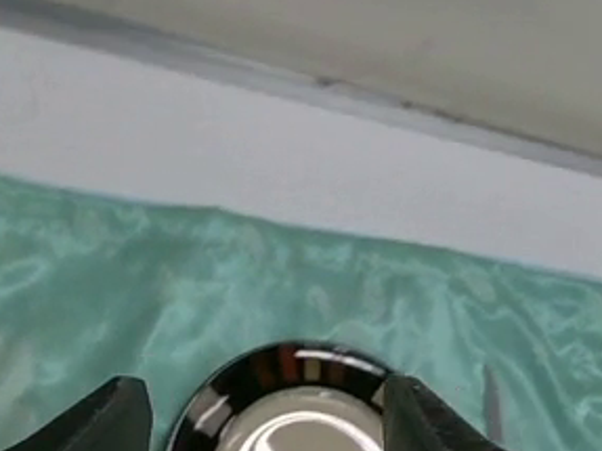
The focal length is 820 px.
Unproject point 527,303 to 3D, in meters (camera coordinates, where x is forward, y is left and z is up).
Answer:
(0.696, -0.192, -0.066)

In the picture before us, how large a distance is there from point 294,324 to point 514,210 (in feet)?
0.86

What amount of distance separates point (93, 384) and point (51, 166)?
17.2 cm

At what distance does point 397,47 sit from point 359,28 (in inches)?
1.56

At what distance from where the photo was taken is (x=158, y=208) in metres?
0.61

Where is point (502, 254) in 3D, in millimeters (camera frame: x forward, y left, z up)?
(719, -176, -26)

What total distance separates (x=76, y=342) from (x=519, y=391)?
34.7 centimetres

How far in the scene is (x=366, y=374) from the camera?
0.59 metres

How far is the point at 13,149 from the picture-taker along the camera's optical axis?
0.60m

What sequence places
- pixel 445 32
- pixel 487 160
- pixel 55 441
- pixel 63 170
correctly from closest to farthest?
pixel 55 441 → pixel 63 170 → pixel 445 32 → pixel 487 160

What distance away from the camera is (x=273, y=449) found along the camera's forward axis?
1.805 ft

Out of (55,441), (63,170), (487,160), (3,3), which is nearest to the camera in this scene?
(55,441)

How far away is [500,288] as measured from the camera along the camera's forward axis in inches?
27.28

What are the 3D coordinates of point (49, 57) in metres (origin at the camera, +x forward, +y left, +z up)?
(0.655, 0.198, 0.131)

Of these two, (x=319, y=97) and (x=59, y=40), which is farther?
(x=319, y=97)

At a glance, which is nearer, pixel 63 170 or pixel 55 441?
pixel 55 441

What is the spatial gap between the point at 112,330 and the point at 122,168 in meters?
0.14

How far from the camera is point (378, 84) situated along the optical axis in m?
0.76

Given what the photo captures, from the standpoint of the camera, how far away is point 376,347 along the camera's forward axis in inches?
24.44

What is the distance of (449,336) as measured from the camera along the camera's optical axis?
0.65 meters

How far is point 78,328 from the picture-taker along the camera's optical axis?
0.55 metres

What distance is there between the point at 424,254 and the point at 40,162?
310 mm

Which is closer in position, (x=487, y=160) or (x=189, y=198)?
(x=189, y=198)
